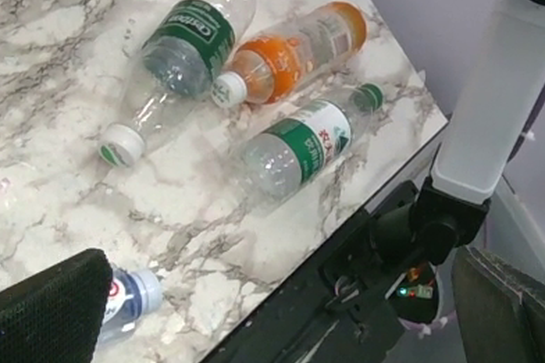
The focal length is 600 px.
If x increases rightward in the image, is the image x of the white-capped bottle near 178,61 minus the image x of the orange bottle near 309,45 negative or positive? Negative
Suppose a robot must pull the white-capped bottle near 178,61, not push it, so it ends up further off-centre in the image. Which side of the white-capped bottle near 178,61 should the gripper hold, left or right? Left
